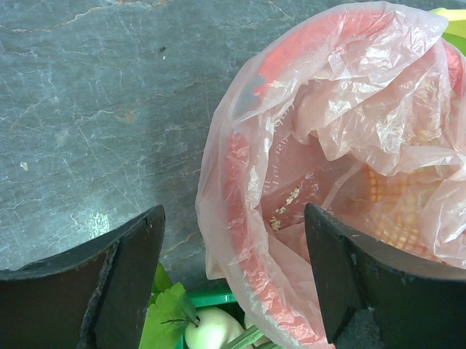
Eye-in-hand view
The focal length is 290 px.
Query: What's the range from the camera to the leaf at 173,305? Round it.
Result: 27 centimetres
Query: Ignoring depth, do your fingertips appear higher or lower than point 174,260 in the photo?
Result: Higher
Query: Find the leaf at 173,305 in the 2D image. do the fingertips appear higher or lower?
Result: Higher
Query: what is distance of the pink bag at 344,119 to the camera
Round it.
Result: 25 centimetres
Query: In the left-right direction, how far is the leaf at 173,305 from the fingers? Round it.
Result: Left: 6 centimetres
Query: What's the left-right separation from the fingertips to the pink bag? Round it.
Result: Right: 9 centimetres
